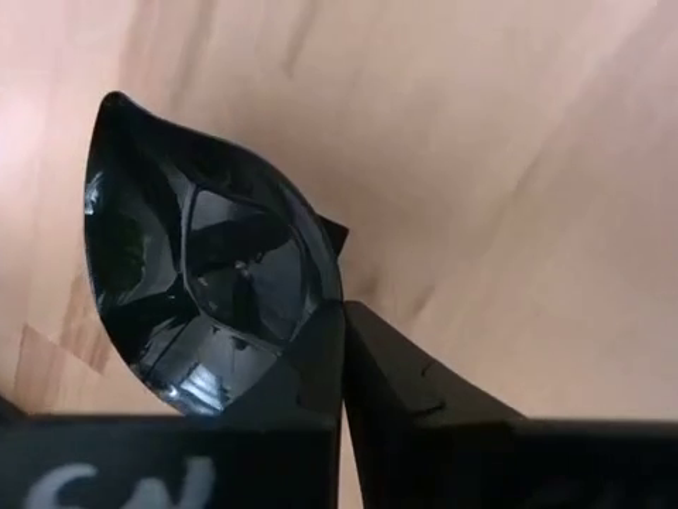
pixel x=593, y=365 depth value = 13 centimetres
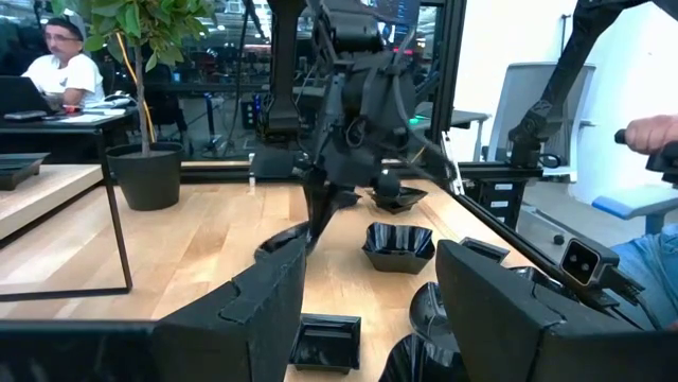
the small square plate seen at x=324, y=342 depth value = 31 centimetres
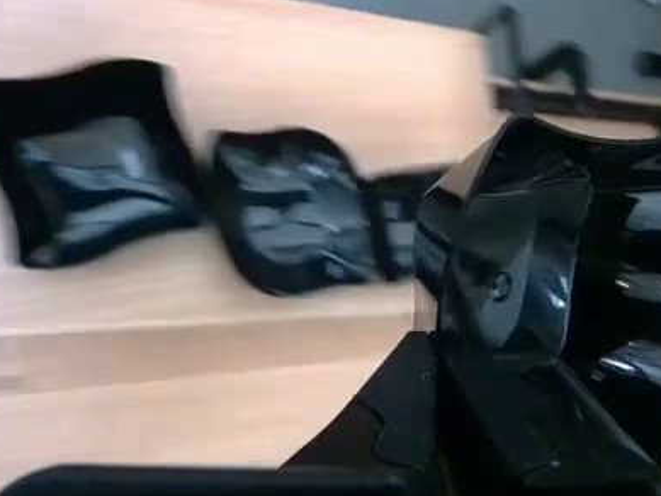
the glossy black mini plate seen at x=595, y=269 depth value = 11 centimetres
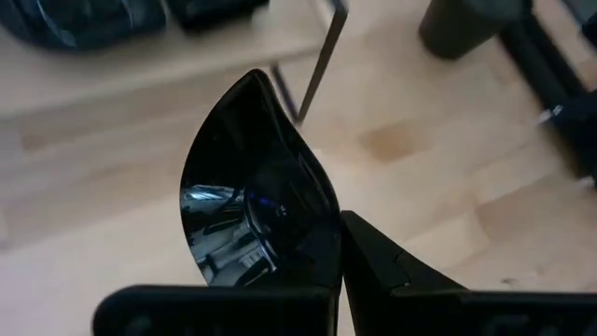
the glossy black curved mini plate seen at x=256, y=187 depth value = 11 centimetres
